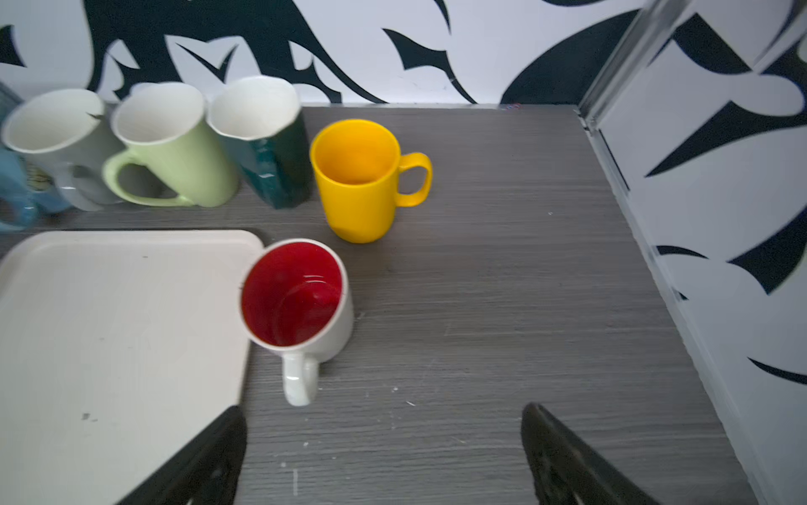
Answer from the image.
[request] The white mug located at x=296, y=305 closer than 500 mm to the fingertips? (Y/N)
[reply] Y.
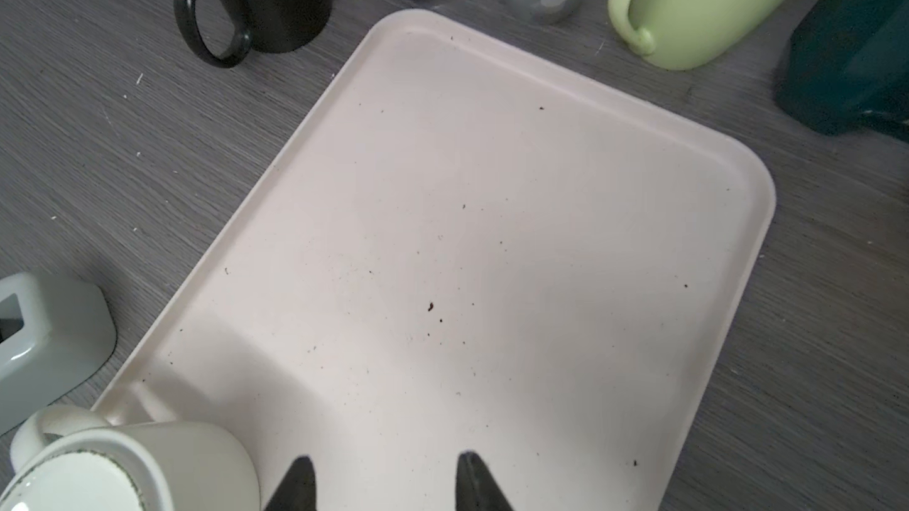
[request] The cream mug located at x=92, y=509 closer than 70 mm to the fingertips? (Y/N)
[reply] N.
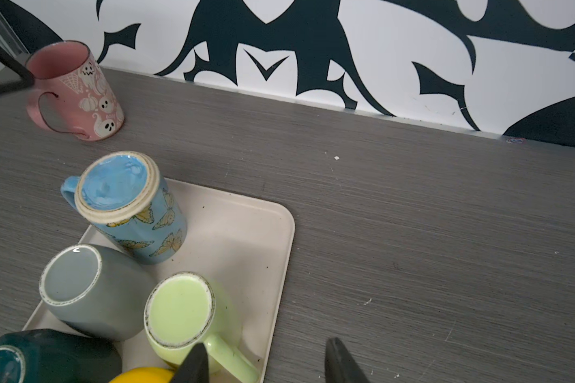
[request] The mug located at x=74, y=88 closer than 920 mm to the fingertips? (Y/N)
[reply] Y.
